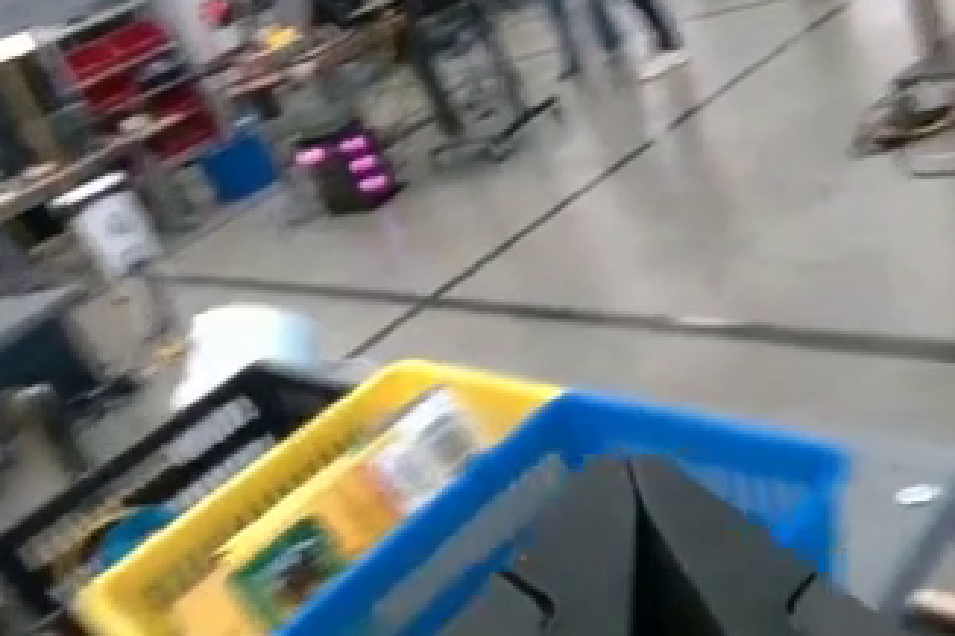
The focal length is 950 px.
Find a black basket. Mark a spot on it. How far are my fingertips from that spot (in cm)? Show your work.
Where the fingertips would meet: pixel (630, 491), depth ≈ 10.9 cm
Black basket: pixel (227, 429), depth ≈ 46.6 cm
Ahead = object depth - fingertip depth = 46.6 - 10.9 = 35.7 cm
Right of the fingertips ≈ -16.4 cm
Down from the fingertips ≈ 3.0 cm
Straight-line distance = √(ahead² + right² + down²) = √(35.7² + (-16.4)² + 3.0²) = 39.4 cm
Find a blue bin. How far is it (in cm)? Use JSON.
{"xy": [238, 162], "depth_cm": 577.5}
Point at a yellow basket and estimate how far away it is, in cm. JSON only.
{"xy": [121, 602], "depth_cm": 32.9}
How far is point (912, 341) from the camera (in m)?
2.25
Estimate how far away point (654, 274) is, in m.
3.18
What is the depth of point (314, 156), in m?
5.20
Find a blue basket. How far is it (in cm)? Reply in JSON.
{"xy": [382, 608], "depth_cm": 27.5}
